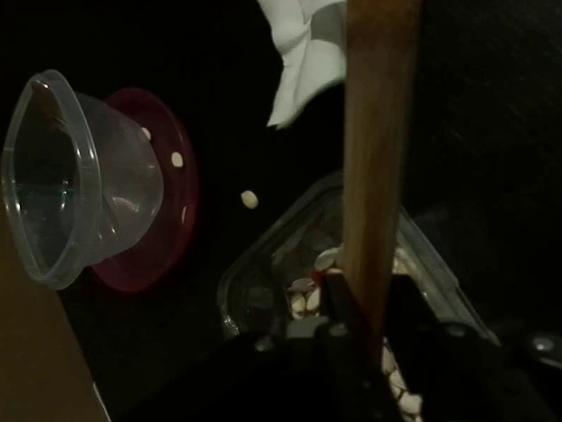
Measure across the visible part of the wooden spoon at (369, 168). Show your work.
Real size ≈ 1.5 cm
Endpoints: (343, 168), (403, 170)
Size in the image = sqrt((403 - 343)^2 + (170 - 168)^2) = 60 px
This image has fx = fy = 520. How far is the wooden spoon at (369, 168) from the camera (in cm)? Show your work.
Distance from the camera = focal length * real size / size in the image = 520 * 1.5 / 60 = 13.0 cm
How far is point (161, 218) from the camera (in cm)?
47.1
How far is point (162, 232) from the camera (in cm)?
47.2
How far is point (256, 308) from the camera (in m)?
0.335
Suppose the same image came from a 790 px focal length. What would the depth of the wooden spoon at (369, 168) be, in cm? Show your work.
Distance from the camera = focal length * real size / size in the image = 790 * 1.5 / 60 = 19.8 cm
